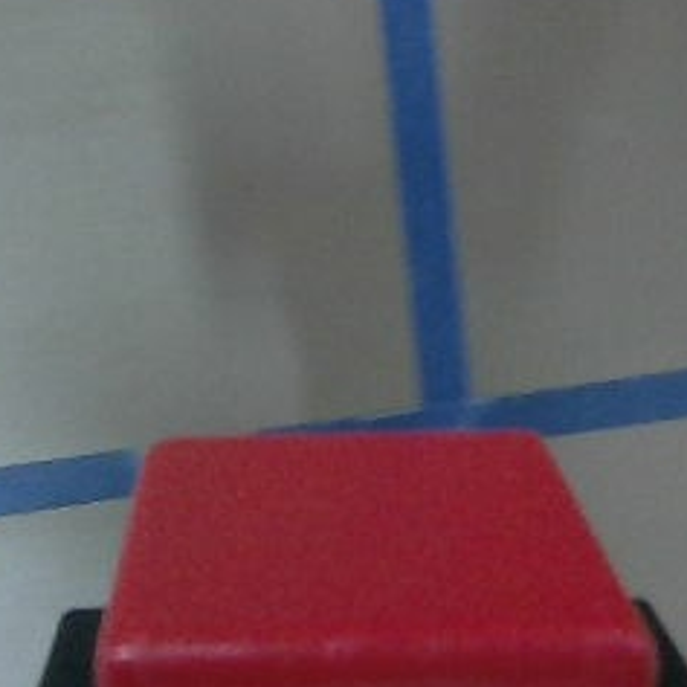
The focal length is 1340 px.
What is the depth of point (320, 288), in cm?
25.8
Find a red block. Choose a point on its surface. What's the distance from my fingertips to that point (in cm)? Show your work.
Where the fingertips would meet: pixel (349, 675), depth: about 16.0 cm
Red block: pixel (381, 656), depth: about 12.0 cm
Ahead = object depth - fingertip depth = 12.0 - 16.0 = -4.0 cm
Right of the fingertips: about 0.0 cm
Down from the fingertips: about -1.6 cm
Straight-line distance = sqrt(ahead^2 + right^2 + down^2) = sqrt((-4.0)^2 + 0.0^2 + (-1.6)^2) = 4.3 cm
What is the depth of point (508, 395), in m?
0.261
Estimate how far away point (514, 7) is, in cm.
25.0
